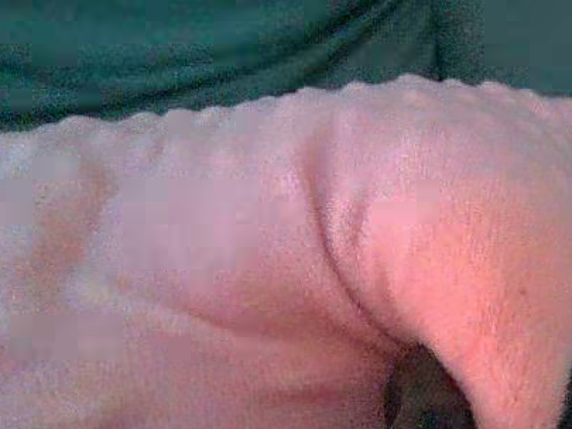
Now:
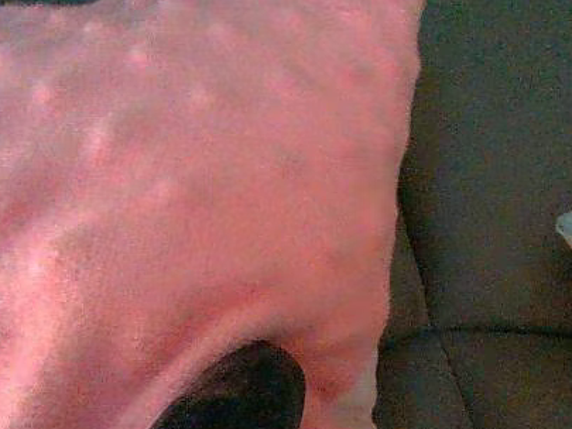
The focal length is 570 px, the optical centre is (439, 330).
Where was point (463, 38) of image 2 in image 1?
hidden
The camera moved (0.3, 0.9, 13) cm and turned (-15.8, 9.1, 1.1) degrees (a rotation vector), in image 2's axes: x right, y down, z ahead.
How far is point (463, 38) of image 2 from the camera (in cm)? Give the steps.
Same point in image 1: hidden, so can't triangulate
Depth ≈ 29.8 cm
